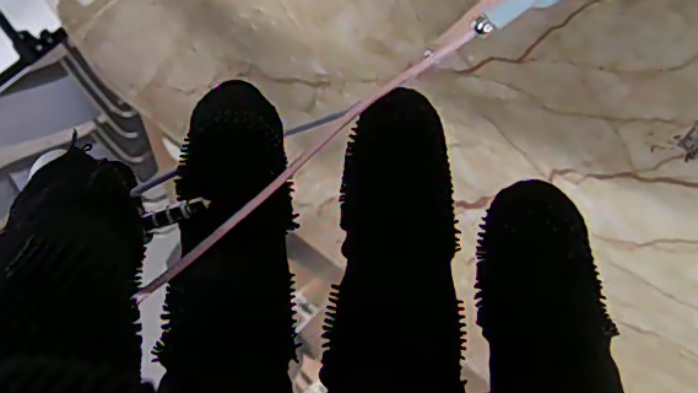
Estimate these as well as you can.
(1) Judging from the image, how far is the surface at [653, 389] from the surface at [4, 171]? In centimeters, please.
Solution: A straight line from the surface at [653, 389] to the surface at [4, 171] would be 80.2 cm long.
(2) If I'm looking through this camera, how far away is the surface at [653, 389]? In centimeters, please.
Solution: The range from the camera to the surface at [653, 389] is 33.2 cm.
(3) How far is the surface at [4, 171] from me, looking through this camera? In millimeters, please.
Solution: The estimated depth of the surface at [4, 171] from the camera is 852 mm.
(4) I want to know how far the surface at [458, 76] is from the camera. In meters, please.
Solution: Looking through the camera, the surface at [458, 76] is about 0.259 m away.
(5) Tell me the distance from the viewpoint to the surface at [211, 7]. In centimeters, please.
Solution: From the lens, the surface at [211, 7] is about 38.6 cm away.
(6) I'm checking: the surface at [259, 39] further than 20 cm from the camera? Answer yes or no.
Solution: Yes
